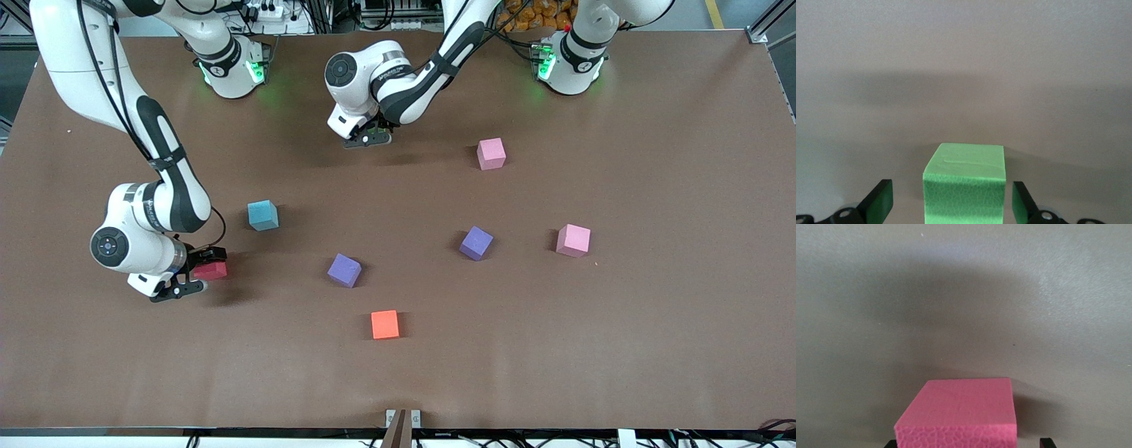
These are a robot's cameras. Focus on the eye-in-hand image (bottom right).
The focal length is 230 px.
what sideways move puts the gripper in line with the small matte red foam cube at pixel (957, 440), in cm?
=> Left: 0.4 cm
